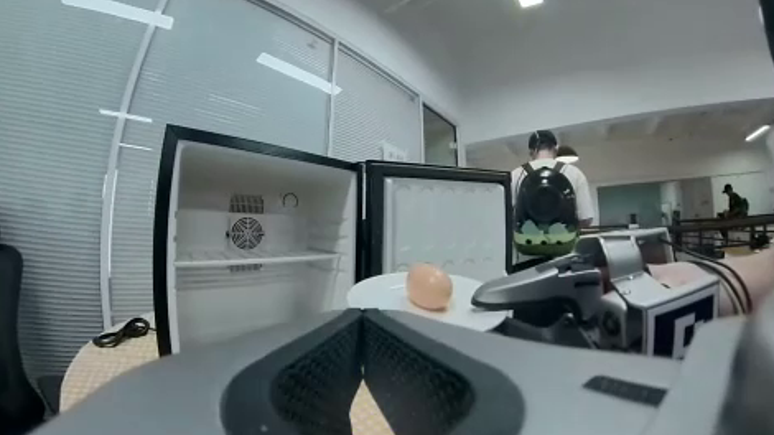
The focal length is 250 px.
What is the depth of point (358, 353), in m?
0.10
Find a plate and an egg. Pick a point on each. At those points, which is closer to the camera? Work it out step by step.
Plate: pixel (484, 322), depth ≈ 17.3 cm
Egg: pixel (428, 289), depth ≈ 21.5 cm
Comparison: 17.3 < 21.5
Closer to the camera: plate
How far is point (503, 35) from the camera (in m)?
2.71
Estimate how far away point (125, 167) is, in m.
0.79
